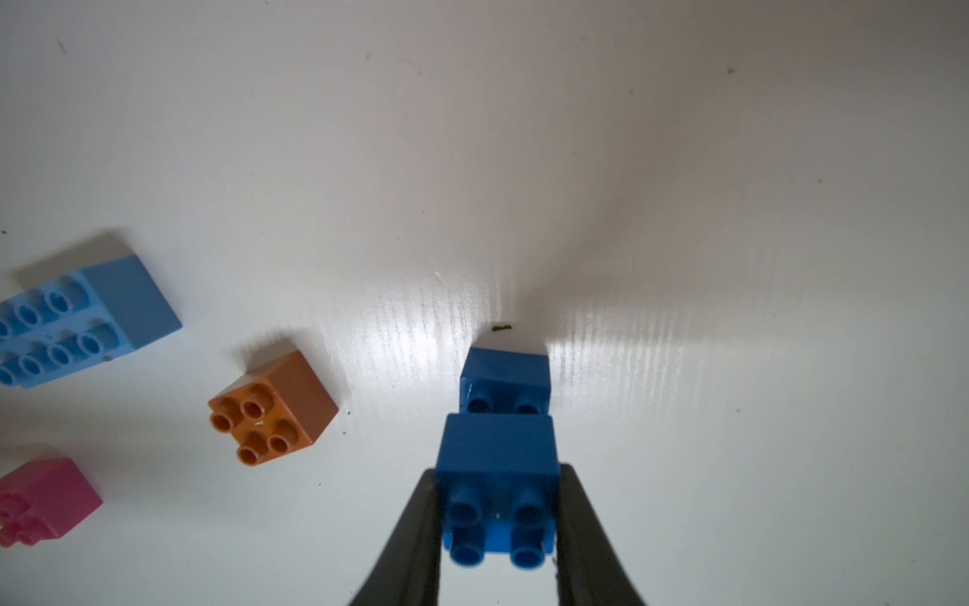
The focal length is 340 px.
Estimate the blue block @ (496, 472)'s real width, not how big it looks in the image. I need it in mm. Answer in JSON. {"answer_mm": 29}
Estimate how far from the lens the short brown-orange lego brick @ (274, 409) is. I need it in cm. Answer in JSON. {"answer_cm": 13.1}
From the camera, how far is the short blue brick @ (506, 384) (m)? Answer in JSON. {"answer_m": 0.114}
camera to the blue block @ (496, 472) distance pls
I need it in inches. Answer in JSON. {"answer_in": 3.2}
